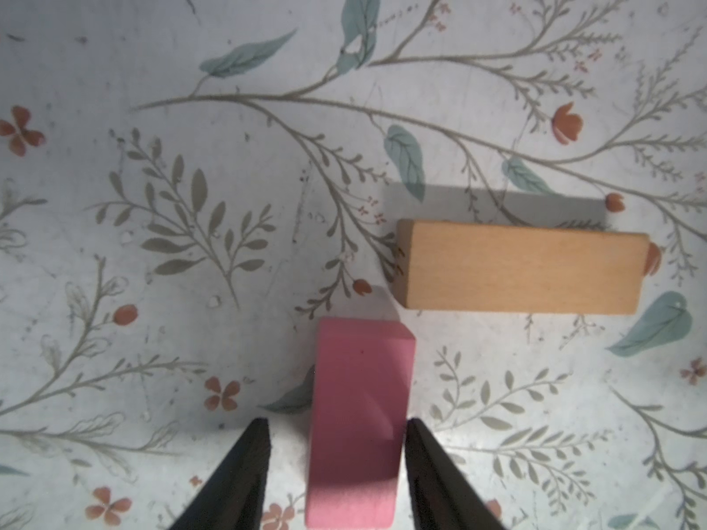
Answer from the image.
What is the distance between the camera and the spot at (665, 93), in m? 0.104 metres
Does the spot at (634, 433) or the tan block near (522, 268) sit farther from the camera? the spot at (634, 433)
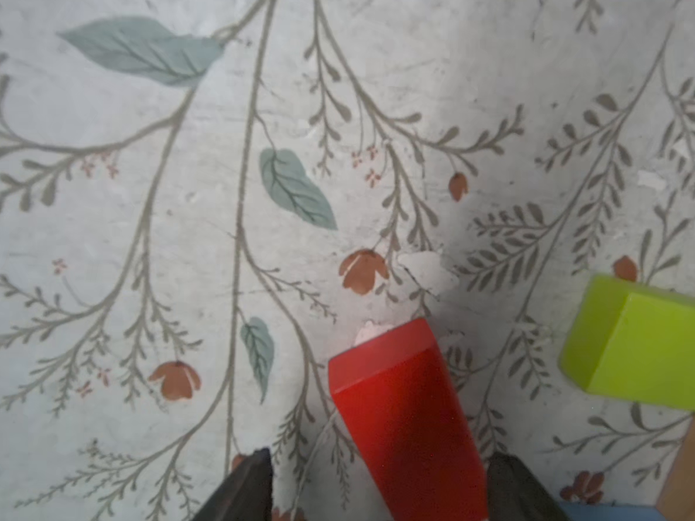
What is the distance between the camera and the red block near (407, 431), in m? 0.104 metres
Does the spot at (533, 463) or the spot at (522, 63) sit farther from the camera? the spot at (533, 463)
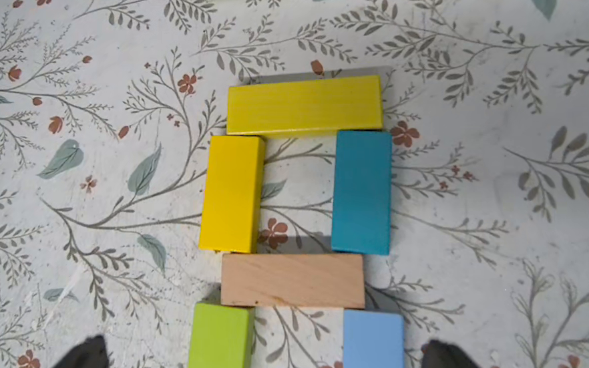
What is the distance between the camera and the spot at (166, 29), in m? 0.296 metres
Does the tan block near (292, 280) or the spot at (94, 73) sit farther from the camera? the spot at (94, 73)
